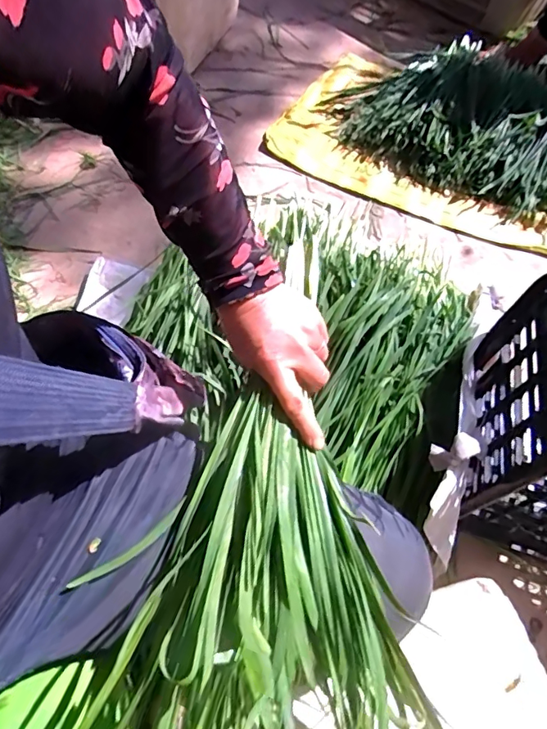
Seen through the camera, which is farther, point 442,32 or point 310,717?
point 442,32

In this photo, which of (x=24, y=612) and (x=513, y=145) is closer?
(x=24, y=612)

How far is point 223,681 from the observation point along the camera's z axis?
320mm

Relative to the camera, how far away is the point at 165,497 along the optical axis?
38.3cm

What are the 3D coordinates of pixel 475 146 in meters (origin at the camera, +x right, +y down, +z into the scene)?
(0.472, -0.513, 1.102)

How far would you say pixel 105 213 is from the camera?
1009 millimetres

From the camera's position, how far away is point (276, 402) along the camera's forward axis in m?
0.403

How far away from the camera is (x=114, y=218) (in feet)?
3.326

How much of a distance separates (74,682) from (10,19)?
44.2 cm

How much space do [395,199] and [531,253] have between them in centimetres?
32.6

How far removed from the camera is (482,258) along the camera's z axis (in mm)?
1046

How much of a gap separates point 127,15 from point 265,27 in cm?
134.5

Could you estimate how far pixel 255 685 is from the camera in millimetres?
317

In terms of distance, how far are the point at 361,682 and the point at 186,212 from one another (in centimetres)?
37.7

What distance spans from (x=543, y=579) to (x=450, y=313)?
417 mm

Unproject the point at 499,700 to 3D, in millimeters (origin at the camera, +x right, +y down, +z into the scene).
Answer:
(205, 307, 448)

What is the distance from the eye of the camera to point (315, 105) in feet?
3.999

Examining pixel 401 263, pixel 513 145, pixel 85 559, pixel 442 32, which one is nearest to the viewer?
pixel 85 559

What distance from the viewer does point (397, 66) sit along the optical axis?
1266 mm

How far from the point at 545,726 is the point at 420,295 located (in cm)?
52.3

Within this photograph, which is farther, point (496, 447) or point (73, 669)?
point (496, 447)

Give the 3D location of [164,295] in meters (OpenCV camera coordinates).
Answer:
(-0.181, -0.114, 0.768)

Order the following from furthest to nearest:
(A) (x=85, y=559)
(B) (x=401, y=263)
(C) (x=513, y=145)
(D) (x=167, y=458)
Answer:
(C) (x=513, y=145)
(B) (x=401, y=263)
(D) (x=167, y=458)
(A) (x=85, y=559)
